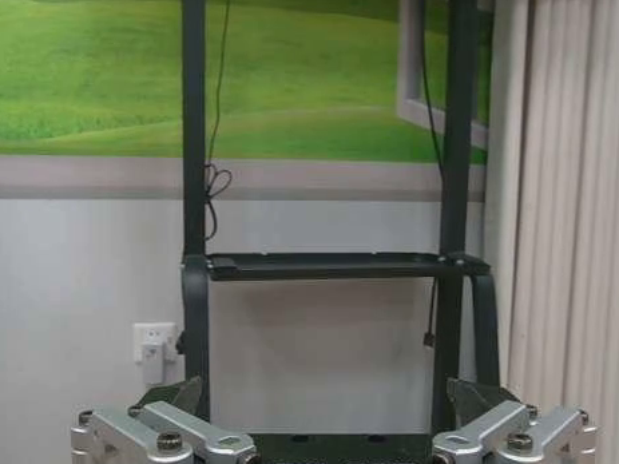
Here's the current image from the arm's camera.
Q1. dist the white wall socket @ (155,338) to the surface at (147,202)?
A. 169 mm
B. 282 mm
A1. B

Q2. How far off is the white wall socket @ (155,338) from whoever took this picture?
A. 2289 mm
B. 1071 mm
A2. B

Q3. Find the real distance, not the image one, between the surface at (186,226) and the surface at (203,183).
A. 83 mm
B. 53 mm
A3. A

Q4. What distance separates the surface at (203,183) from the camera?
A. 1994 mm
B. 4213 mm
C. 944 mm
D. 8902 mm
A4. C

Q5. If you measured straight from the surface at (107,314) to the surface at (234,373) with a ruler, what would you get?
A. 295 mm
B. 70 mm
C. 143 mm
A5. A

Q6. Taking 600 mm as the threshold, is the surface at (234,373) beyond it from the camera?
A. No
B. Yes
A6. B

